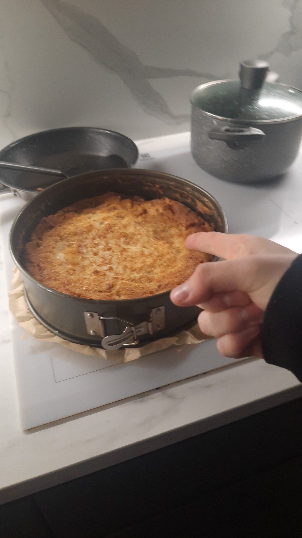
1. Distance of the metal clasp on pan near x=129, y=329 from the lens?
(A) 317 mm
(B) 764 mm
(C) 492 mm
(C) 492 mm
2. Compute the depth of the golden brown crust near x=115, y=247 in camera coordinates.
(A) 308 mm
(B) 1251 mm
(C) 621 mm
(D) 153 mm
(C) 621 mm
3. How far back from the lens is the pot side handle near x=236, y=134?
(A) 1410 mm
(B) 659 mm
(B) 659 mm
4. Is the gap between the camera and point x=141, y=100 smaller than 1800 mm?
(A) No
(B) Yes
(B) Yes
